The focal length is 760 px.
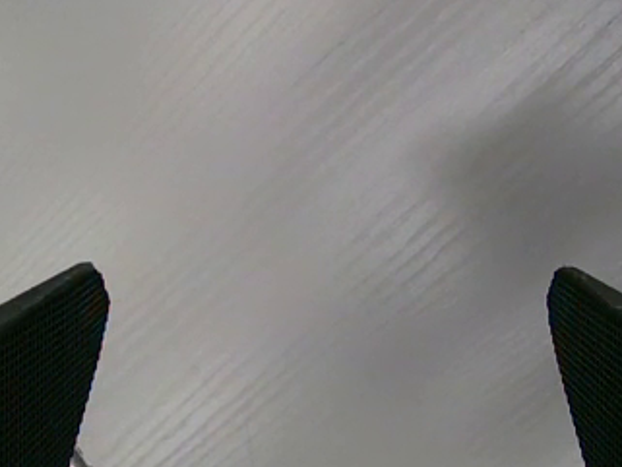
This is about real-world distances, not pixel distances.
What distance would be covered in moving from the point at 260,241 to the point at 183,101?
0.178ft

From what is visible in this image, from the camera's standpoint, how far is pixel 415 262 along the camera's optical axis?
22.7 centimetres

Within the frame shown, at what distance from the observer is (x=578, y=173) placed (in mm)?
200

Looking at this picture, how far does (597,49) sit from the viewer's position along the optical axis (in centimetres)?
19.2

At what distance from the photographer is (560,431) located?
0.711 ft

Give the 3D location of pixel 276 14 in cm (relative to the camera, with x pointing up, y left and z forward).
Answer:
(6.8, 1.1, 23.3)

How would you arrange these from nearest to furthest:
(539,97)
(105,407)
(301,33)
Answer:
1. (539,97)
2. (301,33)
3. (105,407)

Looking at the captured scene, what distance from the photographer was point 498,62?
20.4cm

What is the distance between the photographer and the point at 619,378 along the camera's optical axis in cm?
11.3

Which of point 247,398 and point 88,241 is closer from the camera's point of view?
point 247,398

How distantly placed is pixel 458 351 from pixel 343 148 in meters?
0.070

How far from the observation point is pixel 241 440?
27.2 cm

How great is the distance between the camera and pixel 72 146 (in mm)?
283

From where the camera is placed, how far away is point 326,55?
228mm

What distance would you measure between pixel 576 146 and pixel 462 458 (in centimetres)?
10.1

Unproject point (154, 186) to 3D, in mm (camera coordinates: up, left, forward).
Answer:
(17, 55, 269)

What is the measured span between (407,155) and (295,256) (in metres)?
0.052

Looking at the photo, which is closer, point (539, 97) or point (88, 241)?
point (539, 97)

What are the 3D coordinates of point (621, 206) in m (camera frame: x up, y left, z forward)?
(0.007, -0.082, 0.197)

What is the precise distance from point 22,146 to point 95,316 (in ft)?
0.566

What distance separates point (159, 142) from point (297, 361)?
88 millimetres

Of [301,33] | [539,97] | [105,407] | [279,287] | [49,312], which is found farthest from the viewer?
[105,407]
